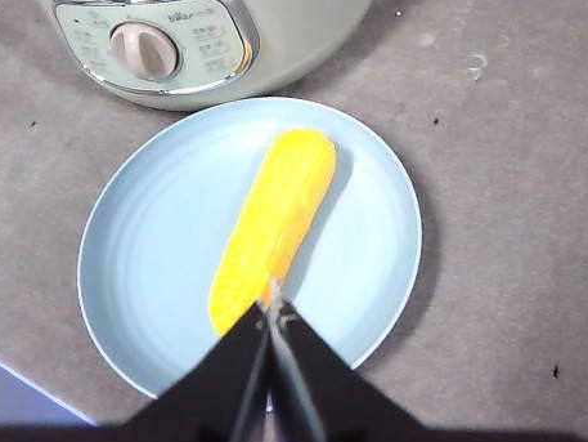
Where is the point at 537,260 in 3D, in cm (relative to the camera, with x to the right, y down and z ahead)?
(13.0, 2.1, 31.8)

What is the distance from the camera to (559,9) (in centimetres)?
40.1

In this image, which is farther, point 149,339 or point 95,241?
point 95,241

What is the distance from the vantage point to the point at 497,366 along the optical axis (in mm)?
296

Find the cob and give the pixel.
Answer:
(273, 227)

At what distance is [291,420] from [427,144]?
0.959 ft

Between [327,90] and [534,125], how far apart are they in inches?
5.31

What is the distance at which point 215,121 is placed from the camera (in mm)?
382

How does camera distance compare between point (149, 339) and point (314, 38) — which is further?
point (314, 38)

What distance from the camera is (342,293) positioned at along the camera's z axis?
0.324 metres

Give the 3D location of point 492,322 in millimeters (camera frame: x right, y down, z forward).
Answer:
(102, 52, 307)

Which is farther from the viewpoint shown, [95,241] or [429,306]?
[95,241]

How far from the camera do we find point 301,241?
344mm

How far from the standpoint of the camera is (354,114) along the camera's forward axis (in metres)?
0.389

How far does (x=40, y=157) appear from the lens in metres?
0.421

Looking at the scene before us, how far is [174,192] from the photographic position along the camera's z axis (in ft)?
1.234

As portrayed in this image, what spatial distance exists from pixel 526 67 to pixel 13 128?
37.4cm

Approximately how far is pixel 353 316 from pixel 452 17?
0.235 m
